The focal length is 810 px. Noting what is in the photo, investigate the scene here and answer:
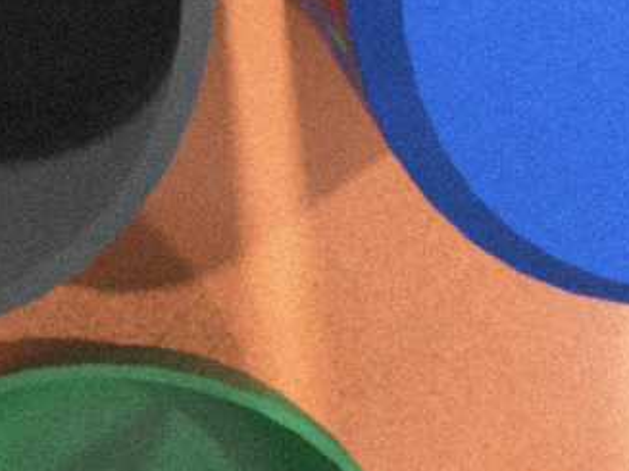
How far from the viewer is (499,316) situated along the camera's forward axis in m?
0.214

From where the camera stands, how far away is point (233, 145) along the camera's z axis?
188 millimetres

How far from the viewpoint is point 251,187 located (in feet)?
0.632

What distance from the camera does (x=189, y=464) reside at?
219 millimetres

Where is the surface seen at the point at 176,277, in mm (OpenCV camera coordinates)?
(-34, 11, 200)

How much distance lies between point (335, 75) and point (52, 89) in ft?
0.207

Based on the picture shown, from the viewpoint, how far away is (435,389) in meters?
0.222

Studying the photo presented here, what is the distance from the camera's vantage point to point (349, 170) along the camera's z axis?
194 millimetres

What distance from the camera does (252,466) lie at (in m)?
0.220

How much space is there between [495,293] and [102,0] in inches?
4.68

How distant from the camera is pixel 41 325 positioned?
202 mm

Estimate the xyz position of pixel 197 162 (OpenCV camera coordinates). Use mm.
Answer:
(-27, -17, 189)

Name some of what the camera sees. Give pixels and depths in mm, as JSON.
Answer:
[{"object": "can", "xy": [603, 72], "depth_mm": 75}]
